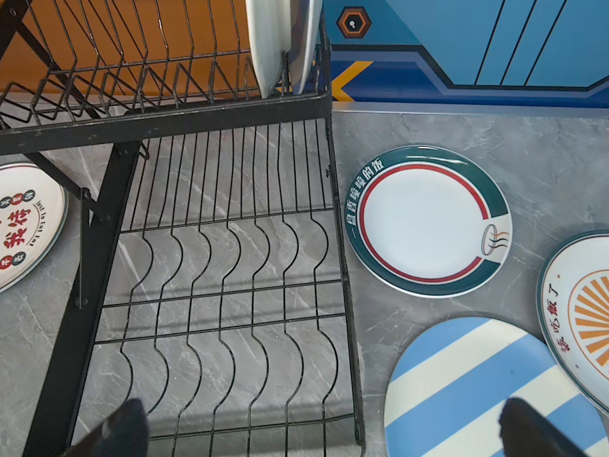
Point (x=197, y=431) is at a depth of 14.5in.
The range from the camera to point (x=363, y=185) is 18.2in.
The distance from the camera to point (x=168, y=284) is 17.6in.
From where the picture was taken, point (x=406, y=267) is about 16.4in away.
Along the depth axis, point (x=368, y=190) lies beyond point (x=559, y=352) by 4.6in.
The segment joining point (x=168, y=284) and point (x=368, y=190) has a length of 10.8in.
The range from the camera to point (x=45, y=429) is 13.2in.
